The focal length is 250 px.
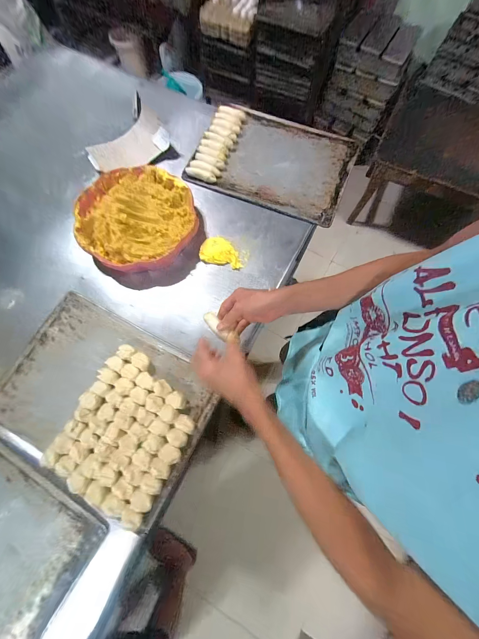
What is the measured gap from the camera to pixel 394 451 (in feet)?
0.836

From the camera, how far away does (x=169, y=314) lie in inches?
24.22

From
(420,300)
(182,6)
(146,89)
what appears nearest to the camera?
(420,300)

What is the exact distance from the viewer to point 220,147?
0.749 metres

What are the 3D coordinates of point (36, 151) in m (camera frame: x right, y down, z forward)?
(-0.605, -0.499, 0.744)

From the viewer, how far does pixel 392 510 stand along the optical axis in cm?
23.1

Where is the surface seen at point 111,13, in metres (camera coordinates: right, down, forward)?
(-0.828, -1.980, 1.613)

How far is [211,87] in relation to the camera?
1676 mm

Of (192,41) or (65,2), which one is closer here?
(192,41)

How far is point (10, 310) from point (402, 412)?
0.846 metres

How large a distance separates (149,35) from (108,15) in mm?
280

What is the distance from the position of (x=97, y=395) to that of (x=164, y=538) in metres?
1.067

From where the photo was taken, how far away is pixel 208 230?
2.244ft

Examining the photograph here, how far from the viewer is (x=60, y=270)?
655mm

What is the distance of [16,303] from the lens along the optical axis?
637 mm

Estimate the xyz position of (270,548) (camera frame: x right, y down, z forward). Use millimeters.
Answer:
(171, 1249, 1364)

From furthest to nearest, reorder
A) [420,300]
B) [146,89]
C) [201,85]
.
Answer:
1. [201,85]
2. [146,89]
3. [420,300]

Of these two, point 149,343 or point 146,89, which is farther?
point 146,89

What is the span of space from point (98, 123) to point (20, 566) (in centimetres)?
111.3

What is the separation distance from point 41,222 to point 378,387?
860 mm

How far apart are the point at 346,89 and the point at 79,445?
6.895ft

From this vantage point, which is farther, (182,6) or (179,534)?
(182,6)

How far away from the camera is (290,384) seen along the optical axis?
0.533m
